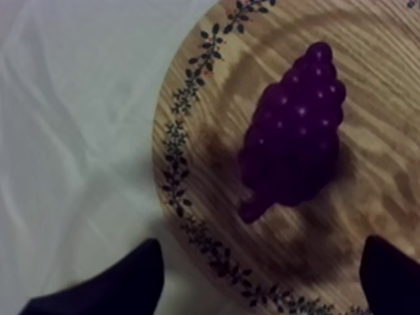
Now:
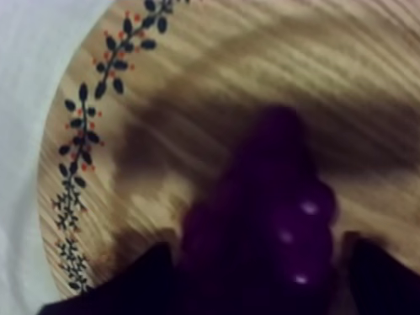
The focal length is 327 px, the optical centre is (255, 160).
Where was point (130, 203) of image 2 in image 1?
[231, 99]
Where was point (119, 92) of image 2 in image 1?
[241, 32]
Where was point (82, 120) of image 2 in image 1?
[212, 44]
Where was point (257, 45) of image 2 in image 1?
[322, 21]
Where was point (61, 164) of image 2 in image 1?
[187, 69]
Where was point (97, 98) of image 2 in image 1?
[225, 33]
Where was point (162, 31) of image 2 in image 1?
[272, 4]
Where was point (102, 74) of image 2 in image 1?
[230, 20]
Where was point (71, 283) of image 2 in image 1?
[167, 155]
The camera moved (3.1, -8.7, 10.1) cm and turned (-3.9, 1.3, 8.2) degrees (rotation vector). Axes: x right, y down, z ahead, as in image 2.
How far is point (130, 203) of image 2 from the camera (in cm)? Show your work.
Same point in image 1: (231, 99)
Lens distortion: too large to triangulate
Depth by eye ≈ 16.3 cm
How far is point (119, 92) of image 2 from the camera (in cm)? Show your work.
Same point in image 1: (241, 32)
Lens distortion: too large to triangulate
Depth by eye ≈ 15.0 cm
